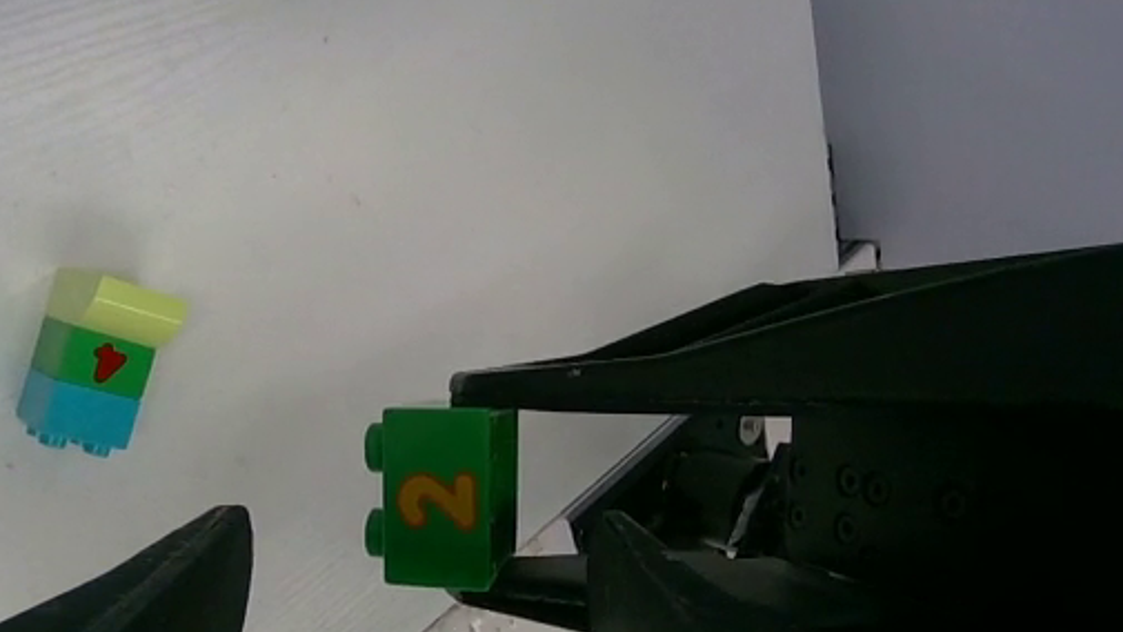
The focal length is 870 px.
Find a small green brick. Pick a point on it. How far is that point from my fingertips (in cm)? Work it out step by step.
Where the fingertips would meet: pixel (412, 526), depth ≈ 14.9 cm
Small green brick: pixel (81, 357), depth ≈ 29.6 cm
Forward = object depth - fingertip depth = 29.6 - 14.9 = 14.7 cm
Right of the fingertips ≈ -11.9 cm
Down from the fingertips ≈ -4.1 cm
Total distance = √(forward² + right² + down²) = √(14.7² + (-11.9)² + (-4.1)²) = 19.4 cm
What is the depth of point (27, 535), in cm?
32.5
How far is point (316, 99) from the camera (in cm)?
36.8
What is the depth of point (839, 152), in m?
0.69
